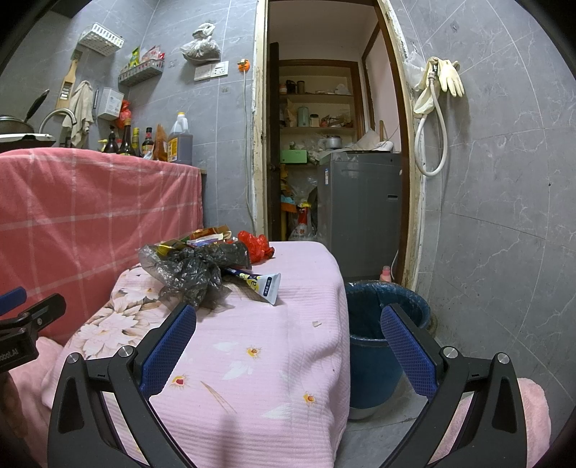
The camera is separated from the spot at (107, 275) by 34.5 centimeters.
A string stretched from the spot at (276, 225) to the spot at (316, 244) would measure 116.5 centimeters.
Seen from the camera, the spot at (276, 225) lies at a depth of 174.1 centimeters.
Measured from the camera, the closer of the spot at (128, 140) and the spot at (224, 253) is the spot at (224, 253).
